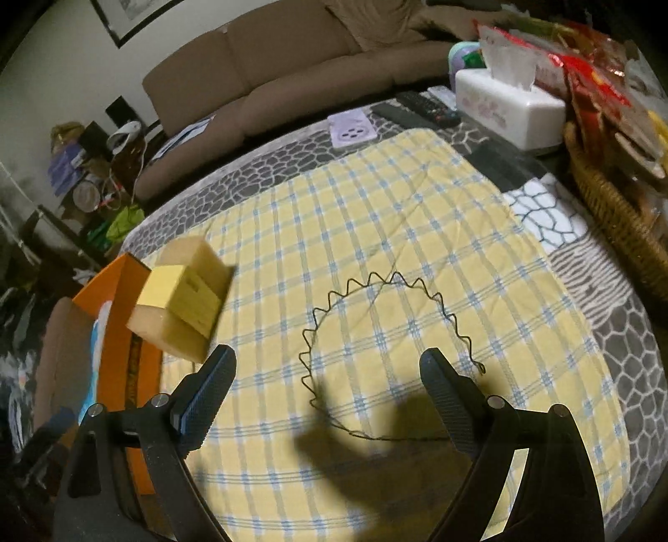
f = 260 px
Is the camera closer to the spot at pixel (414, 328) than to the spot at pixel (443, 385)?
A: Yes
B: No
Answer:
B
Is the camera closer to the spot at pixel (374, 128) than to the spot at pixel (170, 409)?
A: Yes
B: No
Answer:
B
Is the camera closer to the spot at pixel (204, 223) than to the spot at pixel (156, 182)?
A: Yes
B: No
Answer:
A
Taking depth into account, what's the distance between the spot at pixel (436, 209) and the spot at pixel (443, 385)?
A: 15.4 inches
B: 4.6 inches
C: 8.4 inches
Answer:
C
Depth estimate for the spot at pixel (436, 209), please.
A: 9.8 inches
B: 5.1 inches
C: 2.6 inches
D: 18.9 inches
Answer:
A
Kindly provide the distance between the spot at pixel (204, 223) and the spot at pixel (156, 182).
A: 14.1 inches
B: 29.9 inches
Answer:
B
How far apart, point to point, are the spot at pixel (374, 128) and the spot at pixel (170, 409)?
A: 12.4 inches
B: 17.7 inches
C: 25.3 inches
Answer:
B
